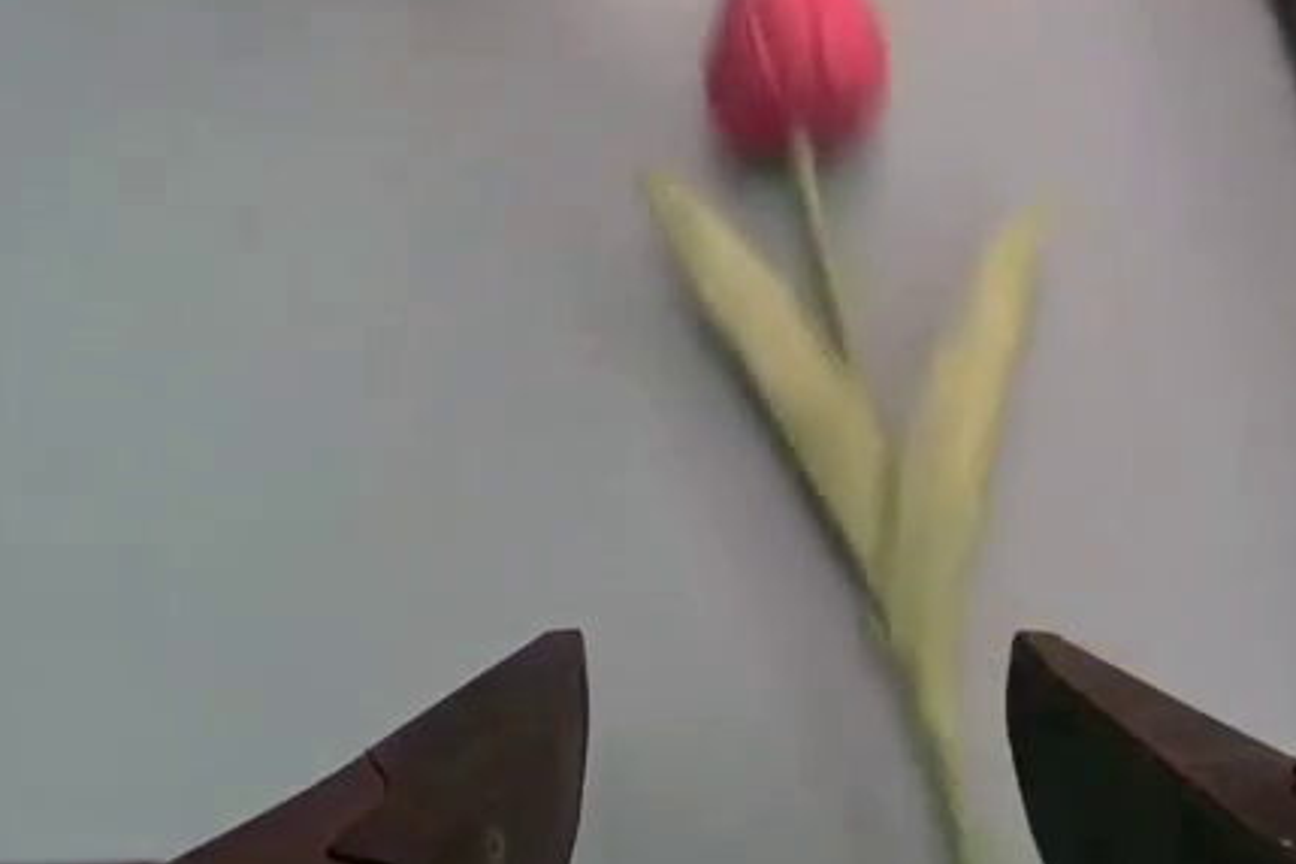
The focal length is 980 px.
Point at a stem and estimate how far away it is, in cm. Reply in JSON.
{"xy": [802, 143], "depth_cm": 19.6}
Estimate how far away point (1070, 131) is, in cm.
20.5
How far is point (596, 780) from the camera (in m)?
0.170
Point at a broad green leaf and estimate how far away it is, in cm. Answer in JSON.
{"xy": [808, 385], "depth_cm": 18.0}
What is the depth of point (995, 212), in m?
0.200
